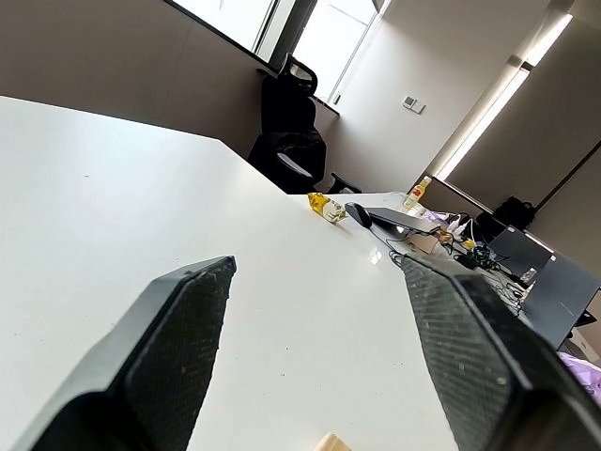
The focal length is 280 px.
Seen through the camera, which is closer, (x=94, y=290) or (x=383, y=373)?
(x=94, y=290)

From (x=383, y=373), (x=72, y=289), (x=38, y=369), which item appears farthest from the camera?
(x=383, y=373)

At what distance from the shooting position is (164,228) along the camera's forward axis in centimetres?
32.7

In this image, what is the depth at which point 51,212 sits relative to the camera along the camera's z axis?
0.259 meters

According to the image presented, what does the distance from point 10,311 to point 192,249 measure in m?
0.159

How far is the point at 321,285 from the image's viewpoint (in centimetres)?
41.1

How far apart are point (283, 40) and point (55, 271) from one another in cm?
183.1

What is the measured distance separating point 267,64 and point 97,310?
1.563m

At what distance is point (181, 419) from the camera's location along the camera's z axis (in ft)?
0.215

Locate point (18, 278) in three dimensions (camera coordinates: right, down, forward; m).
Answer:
(-0.204, 0.024, 0.198)

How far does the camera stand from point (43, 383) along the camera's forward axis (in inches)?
6.31

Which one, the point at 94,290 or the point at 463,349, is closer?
the point at 463,349

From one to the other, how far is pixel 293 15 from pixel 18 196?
1.807 m

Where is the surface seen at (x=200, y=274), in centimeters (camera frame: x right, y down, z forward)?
(-3.0, 0.8, 7.7)

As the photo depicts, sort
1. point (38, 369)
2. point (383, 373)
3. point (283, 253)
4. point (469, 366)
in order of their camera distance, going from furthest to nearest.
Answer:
point (283, 253) > point (383, 373) > point (38, 369) > point (469, 366)

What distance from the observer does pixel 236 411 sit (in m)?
0.206

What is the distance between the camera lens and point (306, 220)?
1.943 feet

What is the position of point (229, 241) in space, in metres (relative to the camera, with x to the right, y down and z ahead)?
(-0.107, -0.003, 0.375)

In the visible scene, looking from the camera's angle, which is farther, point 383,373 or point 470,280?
point 383,373

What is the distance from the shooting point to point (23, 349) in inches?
6.58

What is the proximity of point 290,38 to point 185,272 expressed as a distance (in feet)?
6.392

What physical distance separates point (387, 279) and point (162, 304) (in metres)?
0.551

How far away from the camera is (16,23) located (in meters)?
0.703
